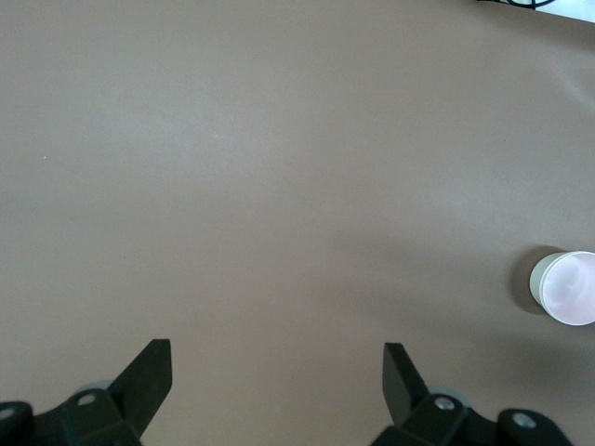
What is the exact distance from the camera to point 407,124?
22.77 inches

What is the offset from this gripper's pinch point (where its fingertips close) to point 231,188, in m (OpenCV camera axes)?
(-0.101, -0.126, 0.424)

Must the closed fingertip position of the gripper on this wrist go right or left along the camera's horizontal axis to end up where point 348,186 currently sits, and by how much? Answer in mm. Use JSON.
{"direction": "right", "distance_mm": 88}

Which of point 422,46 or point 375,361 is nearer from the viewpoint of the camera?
point 422,46

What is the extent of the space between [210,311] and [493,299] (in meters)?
0.479

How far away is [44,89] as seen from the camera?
572 millimetres

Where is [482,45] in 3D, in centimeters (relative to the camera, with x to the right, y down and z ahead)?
(28.9, -28.8, 56.5)

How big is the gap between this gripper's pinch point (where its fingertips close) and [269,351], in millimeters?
477

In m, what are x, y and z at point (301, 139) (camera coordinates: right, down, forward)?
(0.002, -0.140, 0.580)

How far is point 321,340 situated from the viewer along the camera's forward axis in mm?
613

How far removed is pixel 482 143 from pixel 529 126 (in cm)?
8.1

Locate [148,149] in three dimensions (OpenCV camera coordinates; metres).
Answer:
(-0.247, -0.126, 0.582)

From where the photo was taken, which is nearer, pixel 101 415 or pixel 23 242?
pixel 101 415

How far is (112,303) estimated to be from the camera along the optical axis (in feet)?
1.993

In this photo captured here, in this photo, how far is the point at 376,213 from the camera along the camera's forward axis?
1.943ft

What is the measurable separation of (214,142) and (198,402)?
44.7 centimetres

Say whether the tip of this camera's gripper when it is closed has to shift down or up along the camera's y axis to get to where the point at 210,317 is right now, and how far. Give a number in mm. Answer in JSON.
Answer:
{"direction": "down", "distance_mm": 91}

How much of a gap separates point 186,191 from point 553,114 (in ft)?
1.997

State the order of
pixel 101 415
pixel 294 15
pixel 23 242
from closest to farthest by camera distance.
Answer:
pixel 101 415 → pixel 294 15 → pixel 23 242

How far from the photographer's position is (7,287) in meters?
0.604

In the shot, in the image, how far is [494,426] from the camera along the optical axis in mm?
103

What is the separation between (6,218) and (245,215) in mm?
399

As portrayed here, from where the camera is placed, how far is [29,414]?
0.344 ft

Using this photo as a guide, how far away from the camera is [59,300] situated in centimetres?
60.7

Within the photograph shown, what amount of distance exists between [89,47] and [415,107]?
1.724 feet

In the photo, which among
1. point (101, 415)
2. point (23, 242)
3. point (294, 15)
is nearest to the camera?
point (101, 415)

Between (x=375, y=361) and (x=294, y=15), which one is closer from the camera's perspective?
(x=294, y=15)
